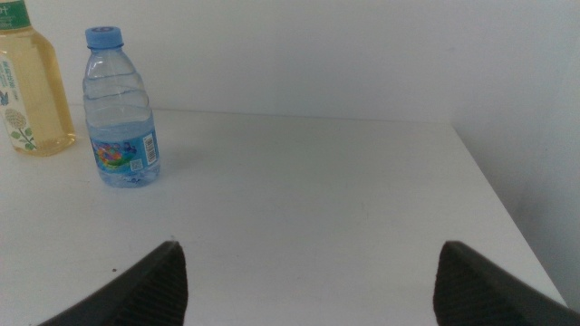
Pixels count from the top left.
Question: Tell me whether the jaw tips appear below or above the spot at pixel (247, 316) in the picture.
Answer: above

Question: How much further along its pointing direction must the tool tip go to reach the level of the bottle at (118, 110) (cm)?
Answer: 29.4

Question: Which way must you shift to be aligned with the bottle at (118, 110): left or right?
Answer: left

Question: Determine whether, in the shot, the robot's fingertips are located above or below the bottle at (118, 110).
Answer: below

